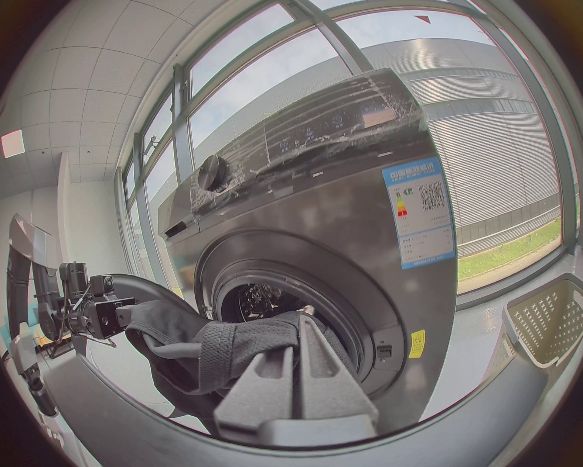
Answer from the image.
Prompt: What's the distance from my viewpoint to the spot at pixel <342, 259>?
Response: 0.179m.

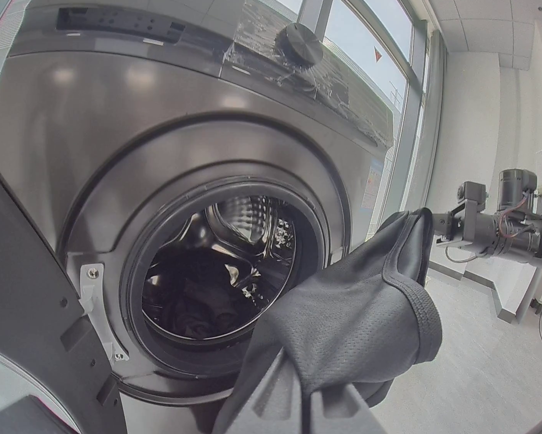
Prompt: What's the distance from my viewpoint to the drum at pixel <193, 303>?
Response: 0.404m.

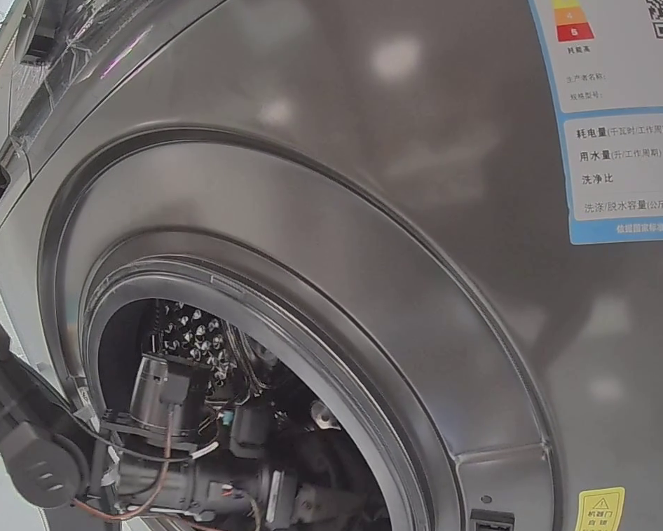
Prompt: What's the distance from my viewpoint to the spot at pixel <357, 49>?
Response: 0.113m.

